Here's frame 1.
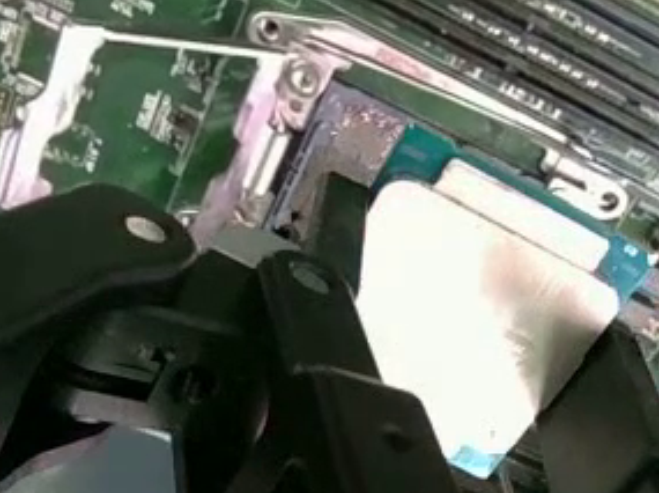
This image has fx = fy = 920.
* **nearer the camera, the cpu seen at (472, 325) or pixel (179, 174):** cpu seen at (472, 325)
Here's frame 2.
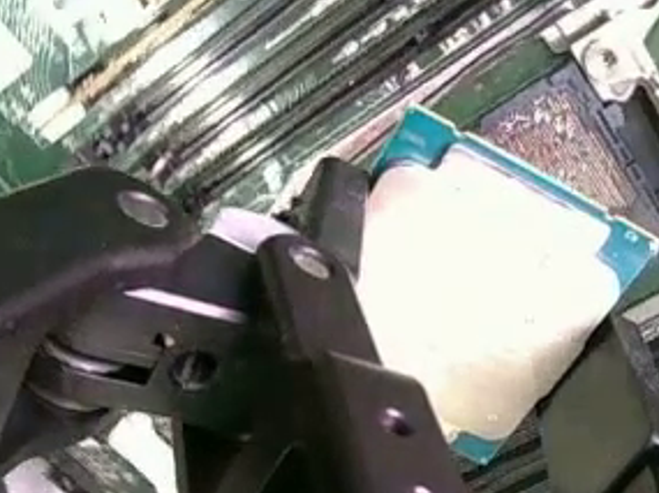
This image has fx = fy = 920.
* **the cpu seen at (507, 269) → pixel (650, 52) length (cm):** 7.2
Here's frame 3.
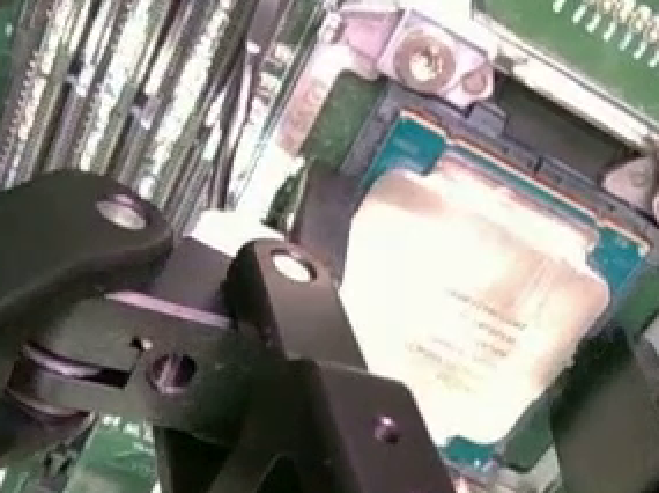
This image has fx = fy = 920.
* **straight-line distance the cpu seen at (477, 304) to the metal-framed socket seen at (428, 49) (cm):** 4.0
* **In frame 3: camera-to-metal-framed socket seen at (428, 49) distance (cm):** 13.3
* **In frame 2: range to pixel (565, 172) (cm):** 19.4
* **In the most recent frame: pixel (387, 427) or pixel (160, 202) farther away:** pixel (160, 202)
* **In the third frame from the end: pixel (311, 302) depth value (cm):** 10.8
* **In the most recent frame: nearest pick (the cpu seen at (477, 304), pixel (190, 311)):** pixel (190, 311)
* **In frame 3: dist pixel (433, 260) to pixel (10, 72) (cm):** 6.9
